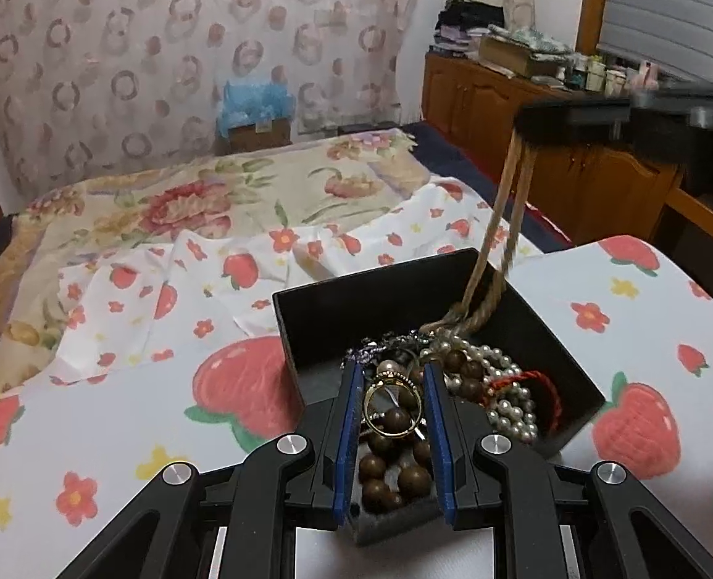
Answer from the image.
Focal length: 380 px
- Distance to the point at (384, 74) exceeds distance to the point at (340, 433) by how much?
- about 174.1 centimeters
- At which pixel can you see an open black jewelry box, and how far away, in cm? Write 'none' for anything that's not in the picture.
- (332, 307), 21.5 centimeters
